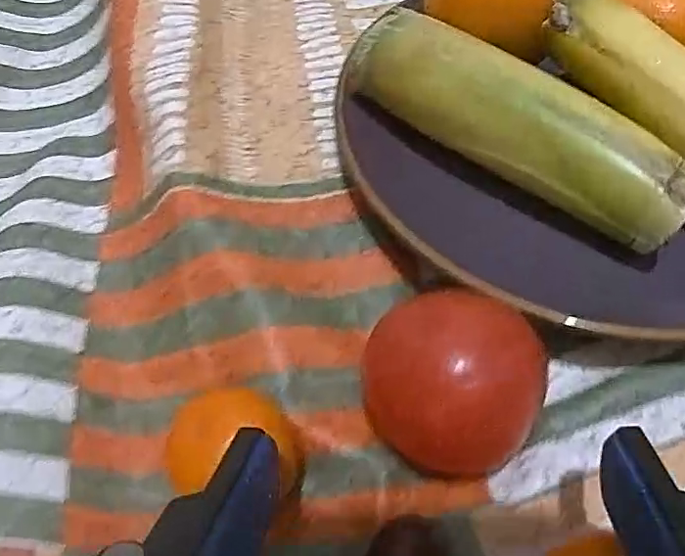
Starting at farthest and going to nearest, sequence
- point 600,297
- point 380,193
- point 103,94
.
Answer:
point 103,94
point 380,193
point 600,297

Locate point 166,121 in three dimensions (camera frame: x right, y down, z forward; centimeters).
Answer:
(-6.0, -5.1, 19.0)

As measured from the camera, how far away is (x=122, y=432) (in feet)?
0.530

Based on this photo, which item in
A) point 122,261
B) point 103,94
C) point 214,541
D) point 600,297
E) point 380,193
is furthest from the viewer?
point 103,94

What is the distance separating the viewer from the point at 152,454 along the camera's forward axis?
0.158 metres

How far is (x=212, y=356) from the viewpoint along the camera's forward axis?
16.5cm

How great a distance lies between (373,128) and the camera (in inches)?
7.43

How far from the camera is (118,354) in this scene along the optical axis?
176 mm

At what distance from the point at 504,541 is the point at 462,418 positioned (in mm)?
34

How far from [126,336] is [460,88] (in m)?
0.126

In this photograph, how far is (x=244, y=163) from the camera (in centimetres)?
19.7

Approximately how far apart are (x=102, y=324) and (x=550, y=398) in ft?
0.450

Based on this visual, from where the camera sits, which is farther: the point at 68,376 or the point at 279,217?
the point at 279,217

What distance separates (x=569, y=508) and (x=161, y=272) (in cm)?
13.3

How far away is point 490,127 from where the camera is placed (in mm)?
165

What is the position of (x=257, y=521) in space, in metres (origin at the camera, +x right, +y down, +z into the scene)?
(-0.017, 0.044, 0.103)

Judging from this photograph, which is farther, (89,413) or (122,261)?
(122,261)

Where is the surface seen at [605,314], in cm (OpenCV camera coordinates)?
(6.5, 0.9, 14.1)

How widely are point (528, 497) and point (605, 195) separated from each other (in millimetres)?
84

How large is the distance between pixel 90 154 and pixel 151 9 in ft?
0.202

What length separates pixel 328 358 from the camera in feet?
0.531

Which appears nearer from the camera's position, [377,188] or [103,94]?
[377,188]

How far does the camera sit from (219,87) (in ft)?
0.690
